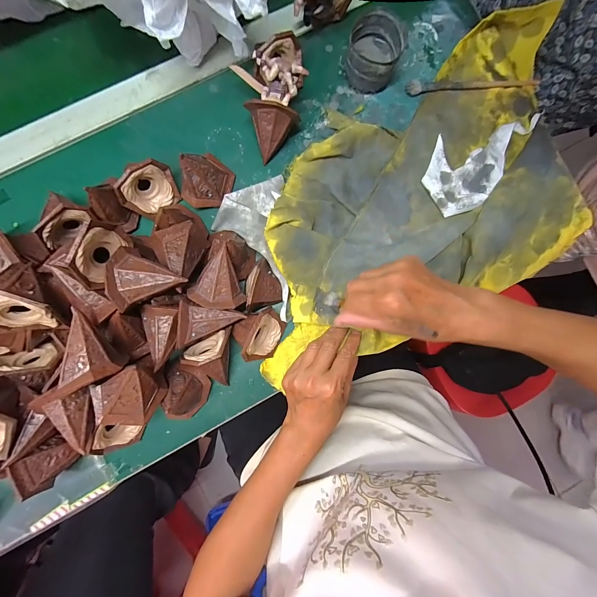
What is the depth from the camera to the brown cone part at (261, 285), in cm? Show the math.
Edges: (262, 258), (262, 306)
Actual size parallel to the image plane ≈ 5.5 cm
Size in the image = 306 - 258 = 48 px
Focal length ≈ 280 px
Depth = focal length × actual size / size in the image = 280 × 5.5 / 48 = 32.1 cm
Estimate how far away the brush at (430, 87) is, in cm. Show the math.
Edges: (405, 87), (536, 86)
Actual size parallel to the image plane ≈ 17.7 cm
Size in the image = √((536 - 405)² + (87 - 86)²) = 131 px
Depth = focal length × actual size / size in the image = 280 × 17.7 / 131 = 37.8 cm
